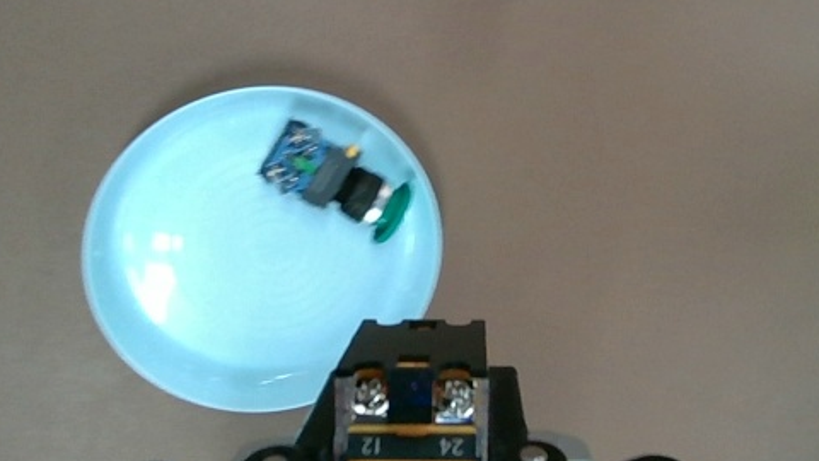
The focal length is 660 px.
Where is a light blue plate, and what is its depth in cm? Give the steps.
Pixel: (232, 289)
Opposite edges: (118, 351), (396, 135)
Size in the image = √((396 - 118)² + (351 - 135)²) = 352 px
True size ≈ 18.4 cm
Distance = focal length × true size / size in the image = 660 × 18.4 / 352 = 34.5 cm
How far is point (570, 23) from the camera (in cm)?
39.5
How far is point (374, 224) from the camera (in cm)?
36.2
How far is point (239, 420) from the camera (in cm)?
38.7
